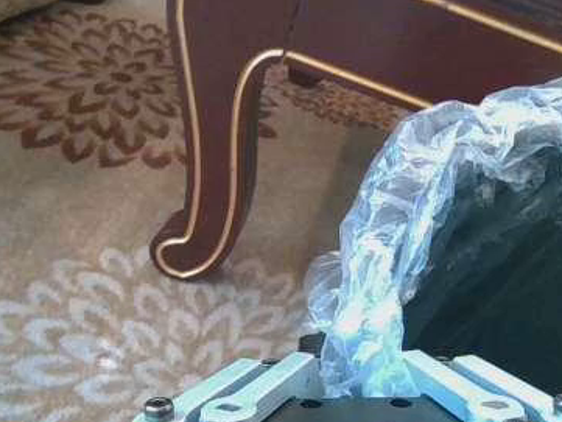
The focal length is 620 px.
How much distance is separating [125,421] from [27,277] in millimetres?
211

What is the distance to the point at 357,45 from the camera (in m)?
0.552

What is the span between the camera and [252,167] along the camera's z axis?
683 mm

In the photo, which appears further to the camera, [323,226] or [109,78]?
[109,78]

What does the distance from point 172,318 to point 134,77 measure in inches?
23.44

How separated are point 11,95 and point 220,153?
0.497 meters

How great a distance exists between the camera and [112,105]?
1.044 meters

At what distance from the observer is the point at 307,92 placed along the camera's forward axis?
130.9cm

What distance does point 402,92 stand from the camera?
0.564 meters

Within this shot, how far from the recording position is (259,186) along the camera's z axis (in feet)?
3.162

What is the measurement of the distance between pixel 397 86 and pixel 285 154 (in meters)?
0.519

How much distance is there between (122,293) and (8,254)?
135 mm

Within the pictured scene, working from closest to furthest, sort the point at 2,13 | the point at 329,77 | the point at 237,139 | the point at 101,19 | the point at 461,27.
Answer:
the point at 461,27, the point at 329,77, the point at 237,139, the point at 2,13, the point at 101,19

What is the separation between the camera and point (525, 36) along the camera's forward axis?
509 mm

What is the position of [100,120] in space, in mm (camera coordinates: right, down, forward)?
(-288, -145, 992)

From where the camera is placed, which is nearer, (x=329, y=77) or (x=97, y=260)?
(x=329, y=77)

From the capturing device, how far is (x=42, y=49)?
1.131 metres

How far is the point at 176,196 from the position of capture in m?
0.884

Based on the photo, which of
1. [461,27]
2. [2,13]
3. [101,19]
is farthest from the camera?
[101,19]

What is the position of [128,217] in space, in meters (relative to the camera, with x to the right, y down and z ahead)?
(-0.201, 0.008, 0.820)

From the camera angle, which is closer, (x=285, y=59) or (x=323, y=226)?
(x=285, y=59)

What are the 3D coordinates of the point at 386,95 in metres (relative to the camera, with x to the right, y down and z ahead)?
(0.099, -0.108, 0.569)

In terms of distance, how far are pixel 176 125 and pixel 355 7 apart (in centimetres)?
56.7
